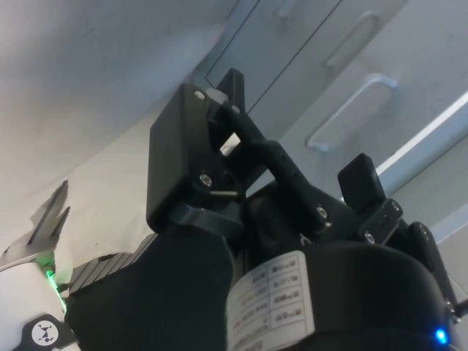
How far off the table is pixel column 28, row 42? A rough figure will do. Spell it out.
zero inches
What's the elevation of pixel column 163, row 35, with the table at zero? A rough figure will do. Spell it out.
zero inches
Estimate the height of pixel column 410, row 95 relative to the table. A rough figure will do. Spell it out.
nine inches
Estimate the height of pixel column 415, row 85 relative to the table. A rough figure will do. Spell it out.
nine inches
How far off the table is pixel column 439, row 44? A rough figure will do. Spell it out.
nine inches
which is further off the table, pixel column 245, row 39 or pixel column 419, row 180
pixel column 419, row 180
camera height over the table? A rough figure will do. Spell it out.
eleven inches
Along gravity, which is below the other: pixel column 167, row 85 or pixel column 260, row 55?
pixel column 167, row 85
